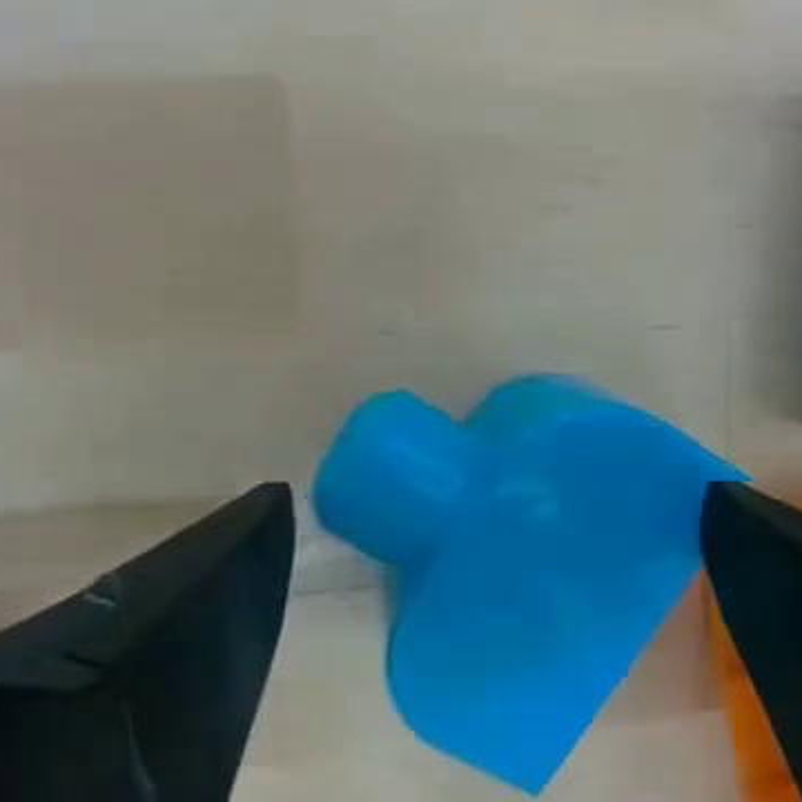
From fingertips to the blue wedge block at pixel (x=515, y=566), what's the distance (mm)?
Looks like 8 millimeters.
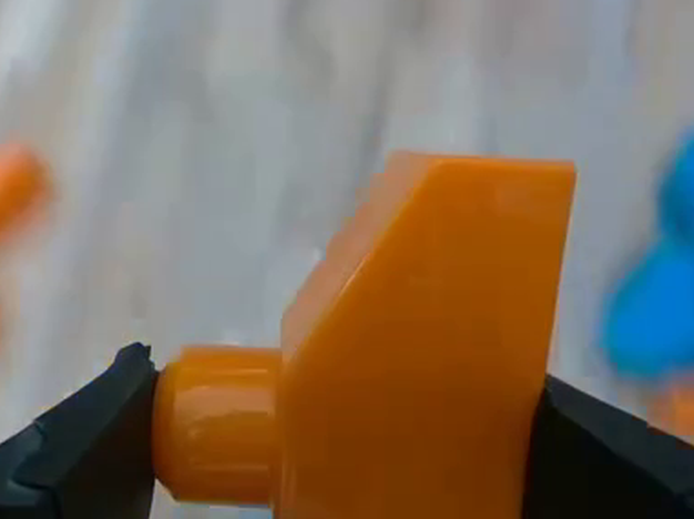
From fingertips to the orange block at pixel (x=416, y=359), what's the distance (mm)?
Looks like 27 millimeters.
